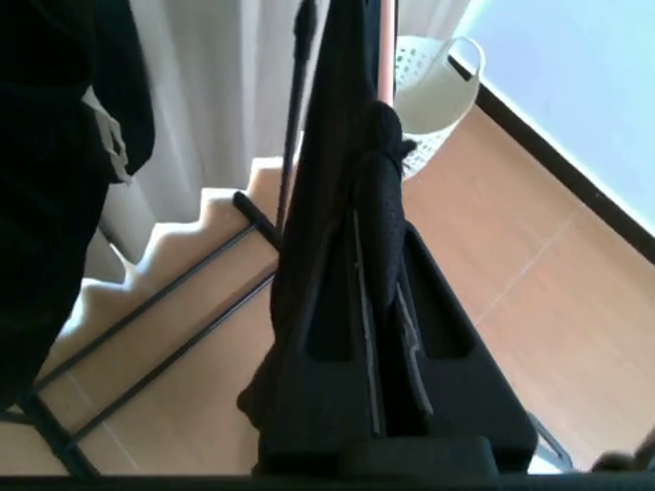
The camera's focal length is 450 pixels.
Pixel <229, 383> sits 1.2m from the camera.
The estimated depth of pixel <547, 254> from the camera is 1.5m.
The distance between the lens and pixel <496, 269> is 1.4m.
Between pixel <239, 266> and pixel <539, 221>, the greater distance from the camera belongs to pixel <539, 221>.
From where the picture was taken, pixel <190, 403> is about 1.1m away.
The actual distance between pixel <190, 403> and pixel <229, 383> is close to 0.1m.
